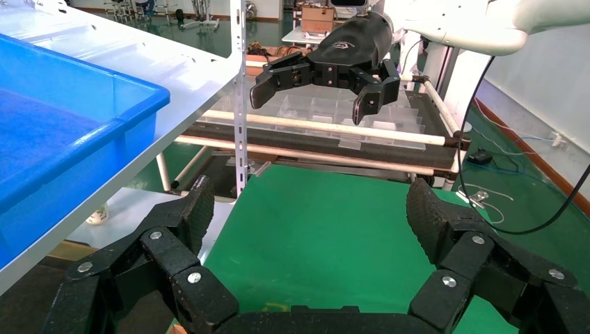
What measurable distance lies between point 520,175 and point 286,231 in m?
2.05

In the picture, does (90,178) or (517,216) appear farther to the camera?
(517,216)

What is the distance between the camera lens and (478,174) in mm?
1974

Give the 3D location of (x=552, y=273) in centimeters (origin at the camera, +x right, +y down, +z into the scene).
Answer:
(7.9, 3.1, 9.2)

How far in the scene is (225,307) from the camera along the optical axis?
0.08 m

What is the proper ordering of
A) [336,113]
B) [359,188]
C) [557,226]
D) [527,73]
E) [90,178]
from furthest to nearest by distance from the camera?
[527,73], [557,226], [336,113], [359,188], [90,178]

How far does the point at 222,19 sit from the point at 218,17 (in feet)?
0.28

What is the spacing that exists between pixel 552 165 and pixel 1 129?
8.286 feet

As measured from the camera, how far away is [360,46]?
12.55 inches

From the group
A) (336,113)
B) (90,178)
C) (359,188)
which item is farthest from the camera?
(336,113)

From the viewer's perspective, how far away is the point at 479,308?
0.48 metres

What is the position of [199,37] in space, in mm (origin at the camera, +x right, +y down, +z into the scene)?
(-1329, -1842, 4152)

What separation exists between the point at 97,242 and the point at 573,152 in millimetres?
2391

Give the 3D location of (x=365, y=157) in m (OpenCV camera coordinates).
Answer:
(0.197, -0.037, 0.857)

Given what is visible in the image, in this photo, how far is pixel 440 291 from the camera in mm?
82

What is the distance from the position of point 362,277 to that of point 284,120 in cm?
49.8

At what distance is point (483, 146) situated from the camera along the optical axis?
88.81 inches

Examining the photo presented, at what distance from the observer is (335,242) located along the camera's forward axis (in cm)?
57.6

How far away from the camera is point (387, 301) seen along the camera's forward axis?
486 mm

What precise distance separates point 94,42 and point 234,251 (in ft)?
1.48

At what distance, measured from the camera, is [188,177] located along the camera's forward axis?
121.4 cm

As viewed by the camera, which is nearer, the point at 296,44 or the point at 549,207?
the point at 549,207

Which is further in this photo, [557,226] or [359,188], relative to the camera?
[557,226]
